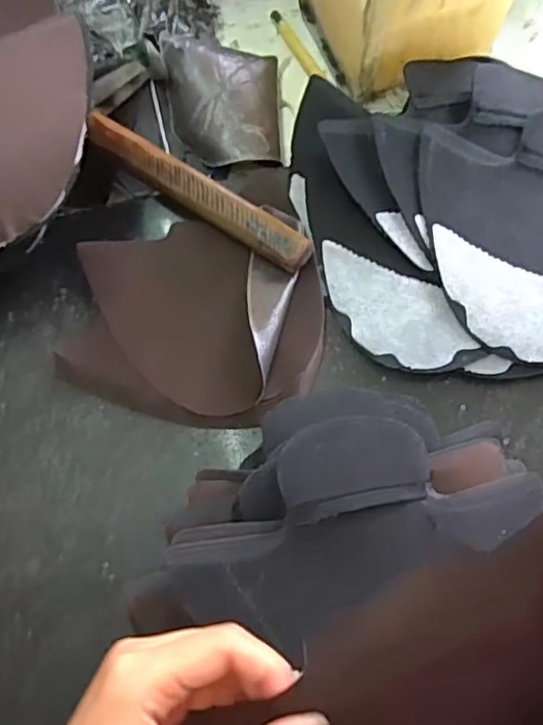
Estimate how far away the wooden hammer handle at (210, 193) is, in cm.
42.3
